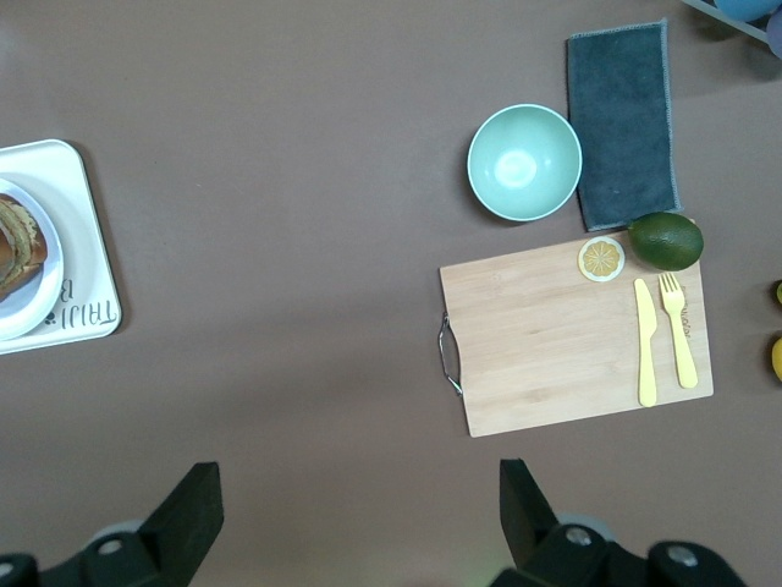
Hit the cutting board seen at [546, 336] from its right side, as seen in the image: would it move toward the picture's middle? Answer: yes
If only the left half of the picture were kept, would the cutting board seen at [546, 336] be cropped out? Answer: yes
